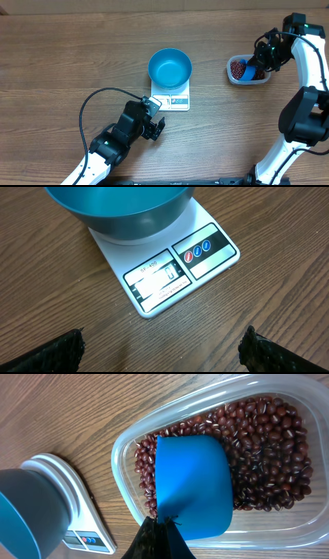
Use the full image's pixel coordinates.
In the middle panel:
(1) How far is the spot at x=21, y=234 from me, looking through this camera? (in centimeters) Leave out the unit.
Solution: 26
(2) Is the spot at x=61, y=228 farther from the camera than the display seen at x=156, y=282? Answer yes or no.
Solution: yes
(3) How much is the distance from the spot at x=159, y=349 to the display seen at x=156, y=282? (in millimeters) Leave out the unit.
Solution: 79
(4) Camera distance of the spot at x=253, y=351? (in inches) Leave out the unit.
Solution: 3
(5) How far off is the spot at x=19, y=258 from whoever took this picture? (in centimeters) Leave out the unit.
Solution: 25
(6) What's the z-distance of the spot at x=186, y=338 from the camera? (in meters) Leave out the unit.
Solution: 0.20
